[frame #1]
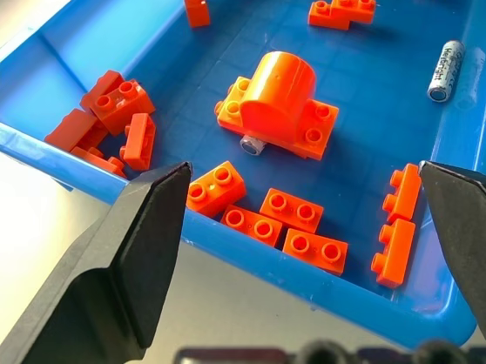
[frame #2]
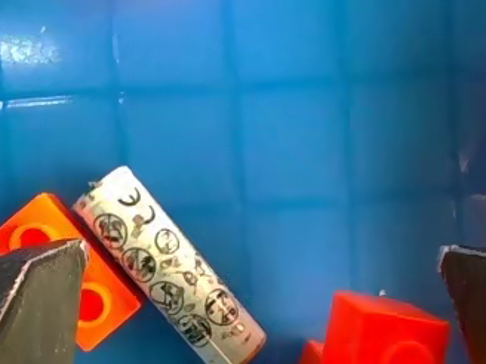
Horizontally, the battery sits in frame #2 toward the left.
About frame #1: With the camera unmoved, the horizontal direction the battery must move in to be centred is left.
